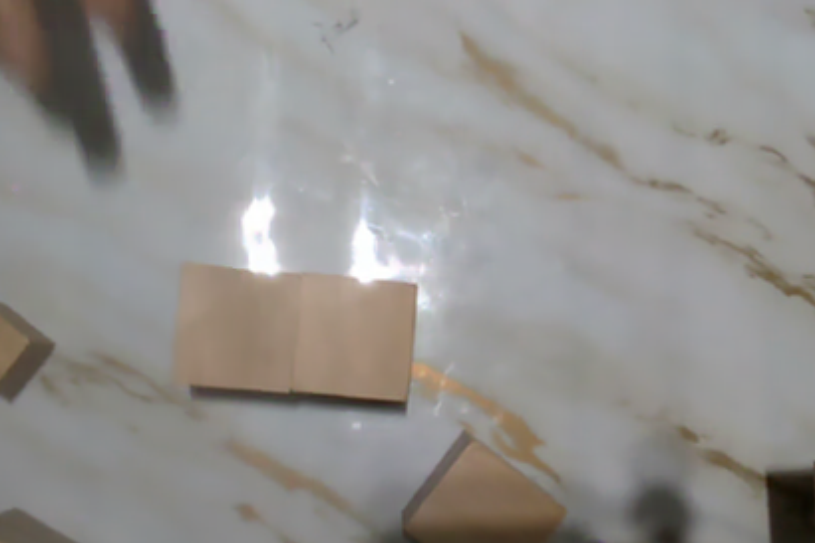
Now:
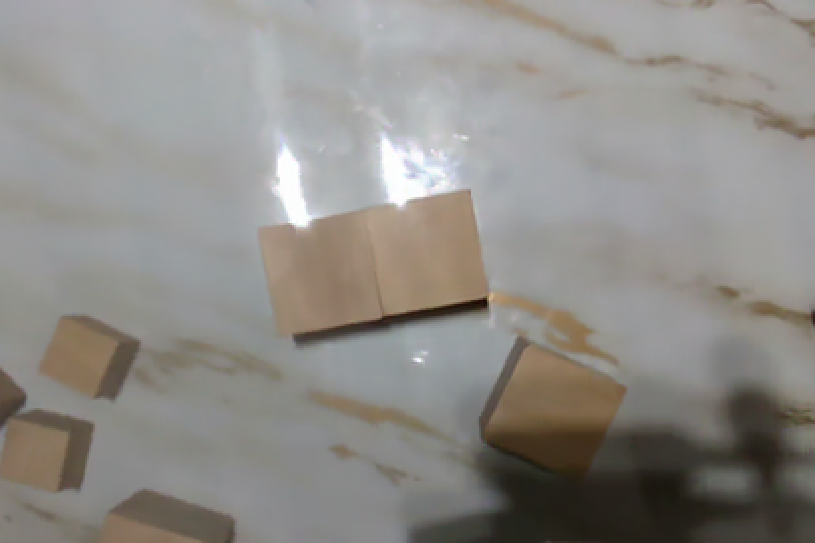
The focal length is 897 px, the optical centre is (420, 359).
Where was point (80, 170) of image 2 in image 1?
[39, 150]
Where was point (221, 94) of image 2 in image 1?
[210, 109]
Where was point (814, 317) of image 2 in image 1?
[768, 479]
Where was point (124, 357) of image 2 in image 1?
[33, 357]
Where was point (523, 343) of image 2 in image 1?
[468, 438]
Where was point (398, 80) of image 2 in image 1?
[397, 140]
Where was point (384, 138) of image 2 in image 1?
[366, 196]
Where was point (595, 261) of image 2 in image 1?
[558, 370]
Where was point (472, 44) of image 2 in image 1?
[480, 123]
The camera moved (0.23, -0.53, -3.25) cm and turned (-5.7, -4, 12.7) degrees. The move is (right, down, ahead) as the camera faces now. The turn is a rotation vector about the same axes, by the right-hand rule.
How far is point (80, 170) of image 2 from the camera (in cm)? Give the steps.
Same point in image 1: (39, 150)
Lens distortion: small
Without the rotation = (39, 150) rotated by (5.7, 4, -12.7) degrees = (57, 144)
Parallax in y = 144 - 170 = -26 px
Pixels from centre = 144 - 359 = -215 px
Depth = (focal length * move down - pixels from centre * move ahead) / parallax = (897 * (-0.53) - (-215) * (-3.25)) / (-26) = (-475.41 - 698.75) / (-26) = -1174.16 / (-26) = 45.2 cm
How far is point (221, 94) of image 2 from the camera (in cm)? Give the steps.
Same point in image 1: (210, 109)
Lens distortion: small
Without the rotation = (210, 109) rotated by (5.7, 4, -12.7) degrees = (209, 62)
Parallax in y = 62 - 94 = -32 px
Pixels from centre = 62 - 359 = -297 px
Depth = (focal length * move down - pixels from centre * move ahead) / parallax = (897 * (-0.53) - (-297) * (-3.25)) / (-32) = (-475.41 - 965.25) / (-32) = -1440.66 / (-32) = 45.0 cm
